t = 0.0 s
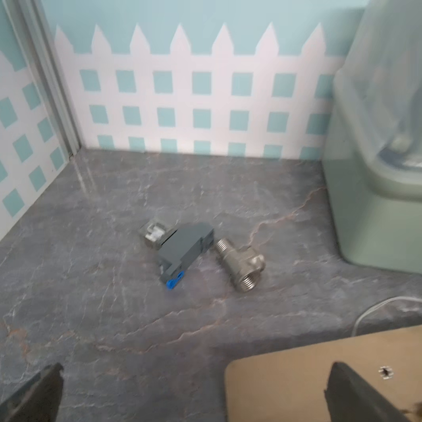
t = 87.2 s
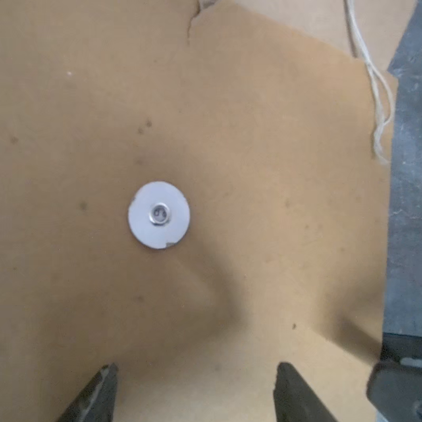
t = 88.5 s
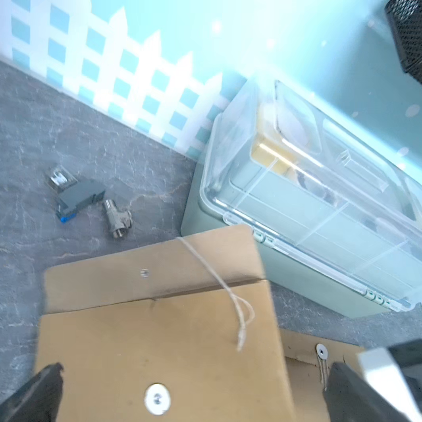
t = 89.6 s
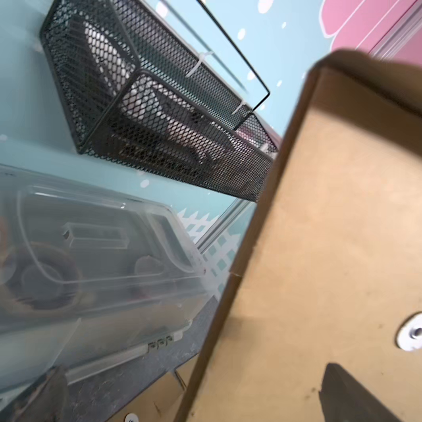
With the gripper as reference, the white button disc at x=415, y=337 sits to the right.
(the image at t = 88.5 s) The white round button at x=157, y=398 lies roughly 16.0 cm from the fingertips.
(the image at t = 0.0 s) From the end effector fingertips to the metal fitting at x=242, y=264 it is 16.0 cm.
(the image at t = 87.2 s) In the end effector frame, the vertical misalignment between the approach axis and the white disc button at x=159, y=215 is 4.8 cm up.
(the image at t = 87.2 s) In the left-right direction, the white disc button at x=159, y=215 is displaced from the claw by 1.3 cm left.
